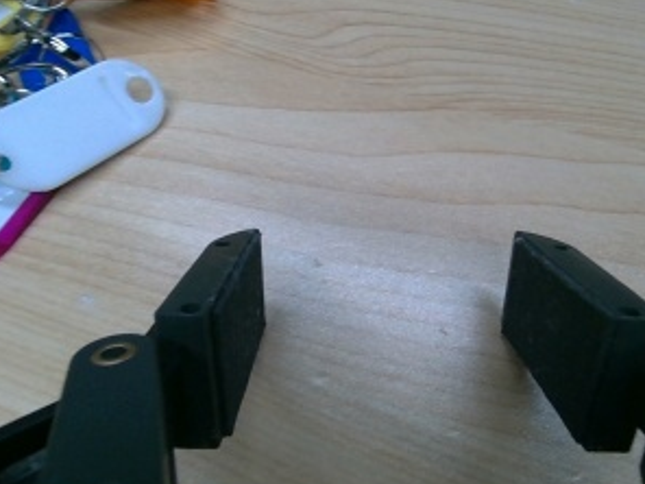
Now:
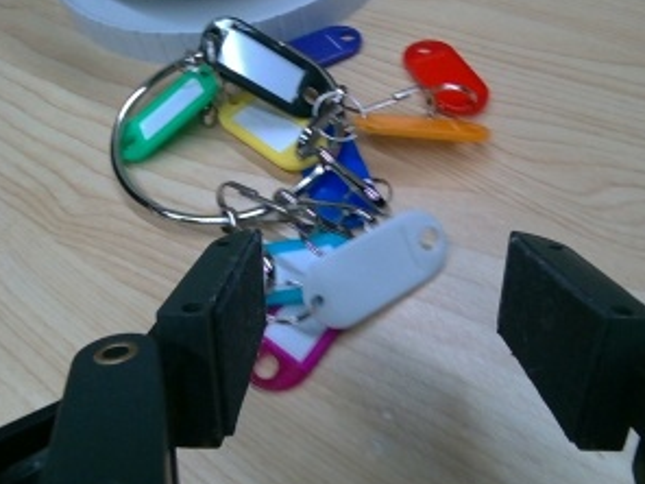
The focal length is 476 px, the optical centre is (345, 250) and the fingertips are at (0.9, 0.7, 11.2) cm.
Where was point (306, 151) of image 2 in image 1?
[12, 28]
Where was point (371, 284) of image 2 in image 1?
[72, 142]
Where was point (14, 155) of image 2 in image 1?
out of view
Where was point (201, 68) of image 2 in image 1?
out of view
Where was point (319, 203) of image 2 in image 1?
[20, 75]
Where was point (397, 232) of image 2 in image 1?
[96, 83]
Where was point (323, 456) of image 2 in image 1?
[23, 323]
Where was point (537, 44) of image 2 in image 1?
out of view
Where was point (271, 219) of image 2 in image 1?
out of view
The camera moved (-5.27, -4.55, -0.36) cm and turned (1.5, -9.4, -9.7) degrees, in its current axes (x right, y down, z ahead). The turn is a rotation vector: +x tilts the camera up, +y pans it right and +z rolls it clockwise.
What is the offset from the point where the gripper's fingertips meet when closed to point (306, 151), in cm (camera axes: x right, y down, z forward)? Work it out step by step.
In image 1: (12, 28)
Lens distortion: small
Without the rotation = (12, 28) rotated by (-1.5, 9.4, 9.7) degrees = (156, 20)
Parallax in x = 156 - 306 = -150 px
Pixels from centre = 156 - 345 = -189 px
Depth = (focal length × move right - pixels from centre × move ahead) / parallax = (476 × (-5.27) - (-189) × (-0.36)) / (-150) = (-2508.52 - 68.04) / (-150) = -2576.56 / (-150) = 17.2 cm
Right of the camera = (x - centre x) × depth / focal length = (306 - 345) × 17.2 / 476 = -1.4 cm
Down from the camera = (y - centre y) × depth / focal length = (151 - 250) × 17.2 / 476 = -3.6 cm
Offset = (right, down, depth) - fingertips = (-1.4, -3.6, 17.2) - (0.9, 0.7, 11.2) = (-2.3, -4.3, 6.0) cm
Between the fingers? no
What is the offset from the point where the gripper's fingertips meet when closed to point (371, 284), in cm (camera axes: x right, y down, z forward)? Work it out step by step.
In image 1: (72, 142)
Lens distortion: small
Without the rotation = (72, 142) rotated by (-1.5, 9.4, 9.7) degrees = (187, 128)
Parallax in x = 187 - 371 = -184 px
Pixels from centre = 187 - 345 = -158 px
Depth = (focal length × move right - pixels from centre × move ahead) / parallax = (476 × (-5.27) - (-158) × (-0.36)) / (-184) = (-2508.52 - 56.88) / (-184) = -2565.4 / (-184) = 13.9 cm
Right of the camera = (x - centre x) × depth / focal length = (371 - 345) × 13.9 / 476 = 0.8 cm
Down from the camera = (y - centre y) × depth / focal length = (284 - 250) × 13.9 / 476 = 1.0 cm
Offset = (right, down, depth) - fingertips = (0.8, 1.0, 13.9) - (0.9, 0.7, 11.2) = (-0.1, 0.3, 2.7) cm
Between the fingers? no
